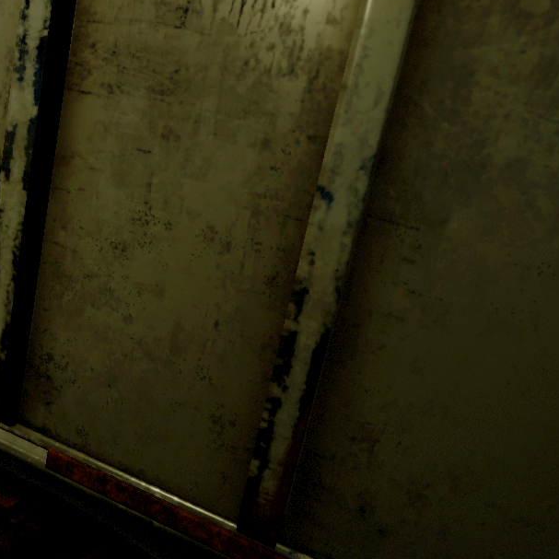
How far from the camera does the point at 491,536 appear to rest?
0.85 meters

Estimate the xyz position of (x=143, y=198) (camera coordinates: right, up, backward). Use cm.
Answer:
(-48, 29, -104)

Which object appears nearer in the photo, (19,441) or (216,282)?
(216,282)

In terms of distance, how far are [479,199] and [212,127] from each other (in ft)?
2.72

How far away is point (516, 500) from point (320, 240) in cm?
91

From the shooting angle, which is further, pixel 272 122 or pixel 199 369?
pixel 199 369

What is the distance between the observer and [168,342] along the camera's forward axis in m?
1.05

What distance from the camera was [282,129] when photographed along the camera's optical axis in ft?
3.00

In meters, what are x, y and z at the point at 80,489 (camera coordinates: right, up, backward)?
(-0.78, -0.83, -1.15)

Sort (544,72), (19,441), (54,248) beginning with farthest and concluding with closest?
1. (19,441)
2. (54,248)
3. (544,72)

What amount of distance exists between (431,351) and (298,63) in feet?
3.09

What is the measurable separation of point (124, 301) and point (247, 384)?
1.78 feet

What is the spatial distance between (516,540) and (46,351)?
1.69 metres

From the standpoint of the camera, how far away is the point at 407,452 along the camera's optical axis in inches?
34.8

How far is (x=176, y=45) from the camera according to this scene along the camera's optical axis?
976 mm

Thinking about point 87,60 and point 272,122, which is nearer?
point 272,122

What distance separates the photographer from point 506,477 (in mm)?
830

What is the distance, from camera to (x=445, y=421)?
0.86m

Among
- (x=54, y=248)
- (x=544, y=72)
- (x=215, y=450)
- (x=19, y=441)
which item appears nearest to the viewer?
(x=544, y=72)

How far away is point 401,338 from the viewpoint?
0.87 m

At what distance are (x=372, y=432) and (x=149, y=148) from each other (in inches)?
46.7

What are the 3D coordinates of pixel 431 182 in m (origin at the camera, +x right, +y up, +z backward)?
(0.43, 0.27, -0.83)

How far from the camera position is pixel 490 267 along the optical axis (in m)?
0.81
